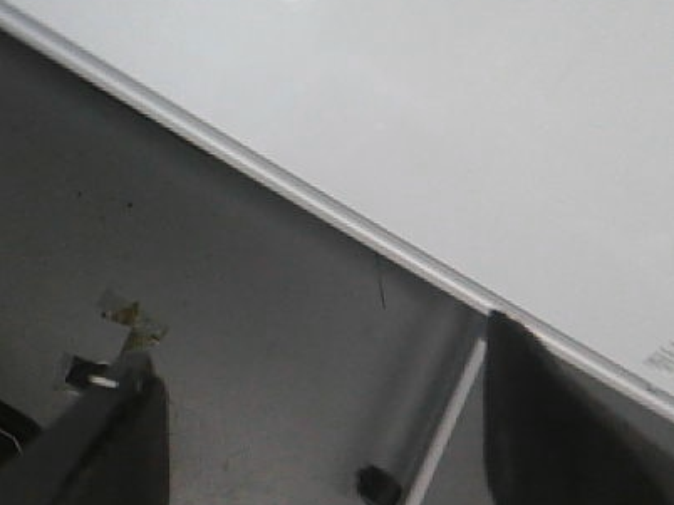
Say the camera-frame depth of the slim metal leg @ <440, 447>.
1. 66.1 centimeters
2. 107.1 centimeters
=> 2
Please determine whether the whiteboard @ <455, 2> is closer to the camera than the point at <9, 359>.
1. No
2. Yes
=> 2
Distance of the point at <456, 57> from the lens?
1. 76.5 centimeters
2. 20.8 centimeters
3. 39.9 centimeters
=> 3
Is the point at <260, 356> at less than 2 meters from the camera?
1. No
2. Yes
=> 2
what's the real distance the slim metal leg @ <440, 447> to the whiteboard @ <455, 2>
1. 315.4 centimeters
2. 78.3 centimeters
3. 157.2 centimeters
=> 2
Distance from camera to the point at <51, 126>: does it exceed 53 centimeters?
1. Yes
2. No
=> 1
